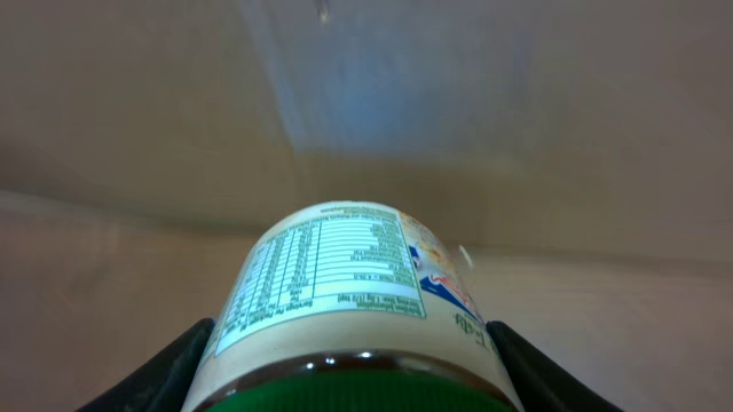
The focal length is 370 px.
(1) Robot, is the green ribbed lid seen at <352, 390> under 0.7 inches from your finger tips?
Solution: No.
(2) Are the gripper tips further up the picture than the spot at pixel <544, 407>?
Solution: Yes.
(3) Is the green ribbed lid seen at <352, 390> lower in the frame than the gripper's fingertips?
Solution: Yes.
